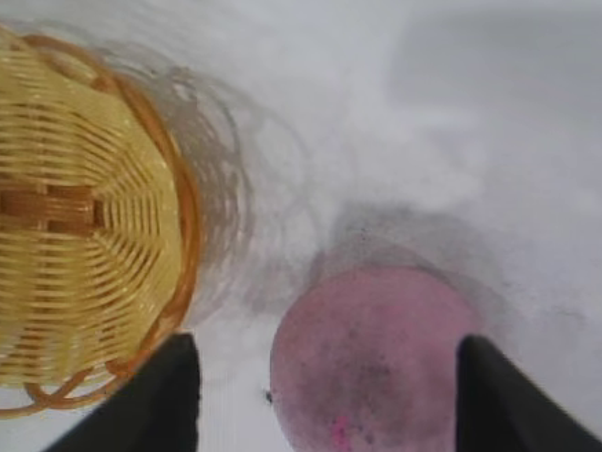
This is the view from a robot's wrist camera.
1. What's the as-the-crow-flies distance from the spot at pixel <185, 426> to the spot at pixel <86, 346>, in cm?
approximately 13.2 centimetres
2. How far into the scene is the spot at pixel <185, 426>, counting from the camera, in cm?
approximately 11.2 centimetres
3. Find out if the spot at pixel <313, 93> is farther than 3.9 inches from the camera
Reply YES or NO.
YES
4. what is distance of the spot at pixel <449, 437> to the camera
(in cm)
approximately 17.6 centimetres
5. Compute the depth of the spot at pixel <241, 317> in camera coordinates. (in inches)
approximately 9.4 inches
